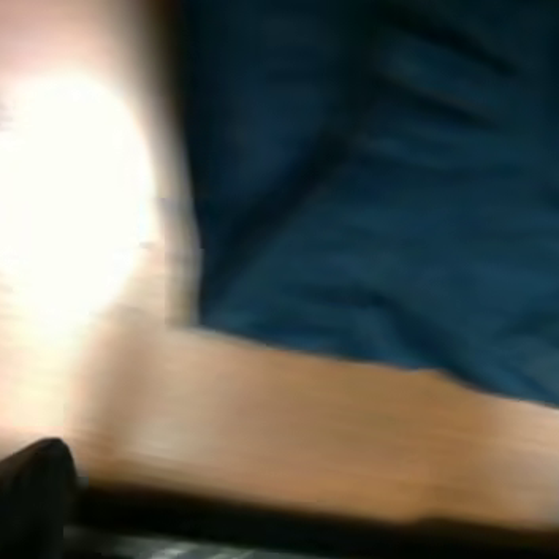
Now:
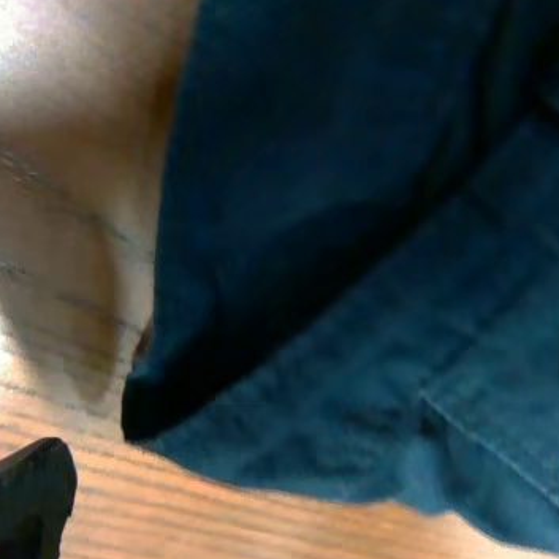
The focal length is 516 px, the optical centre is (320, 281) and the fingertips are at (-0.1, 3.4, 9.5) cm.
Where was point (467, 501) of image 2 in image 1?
[435, 356]
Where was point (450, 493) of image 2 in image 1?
[417, 350]
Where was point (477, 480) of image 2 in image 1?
[437, 339]
